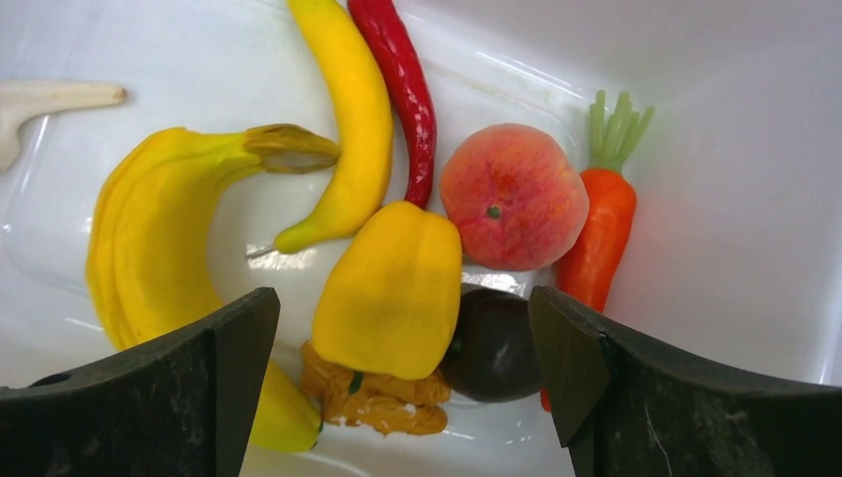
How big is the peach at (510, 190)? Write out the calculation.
Actual size ≈ 7.7 cm
Opposite edges: (482, 129), (546, 266)
Size in the image = √((546 - 482)² + (266 - 129)²) = 151 px
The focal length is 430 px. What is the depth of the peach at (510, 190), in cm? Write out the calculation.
Depth = focal length · actual size / size in the image = 430 · 7.7 / 151 = 21.9 cm
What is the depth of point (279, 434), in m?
0.203
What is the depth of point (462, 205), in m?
0.219
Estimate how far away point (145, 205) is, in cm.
19.1
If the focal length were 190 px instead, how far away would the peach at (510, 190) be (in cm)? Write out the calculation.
Depth = focal length · actual size / size in the image = 190 · 7.7 / 151 = 9.7 cm
